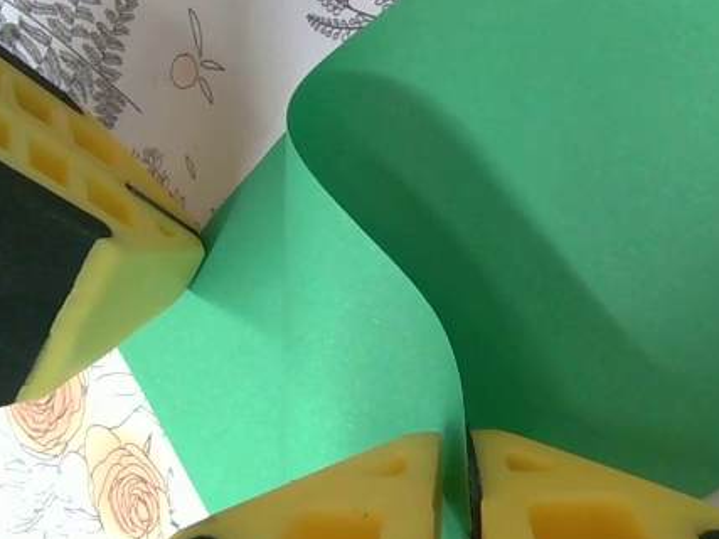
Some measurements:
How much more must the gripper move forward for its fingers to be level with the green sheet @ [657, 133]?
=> Approximately 2.4 centimetres.
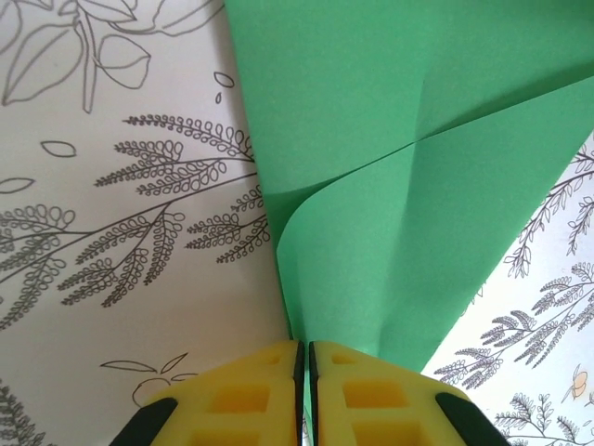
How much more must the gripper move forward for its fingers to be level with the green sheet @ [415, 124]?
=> Approximately 2.7 centimetres.
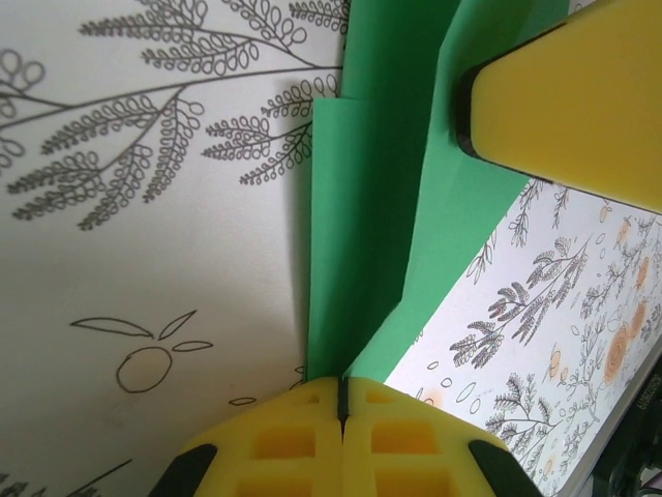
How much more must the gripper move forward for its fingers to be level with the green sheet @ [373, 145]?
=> Approximately 1.2 centimetres.
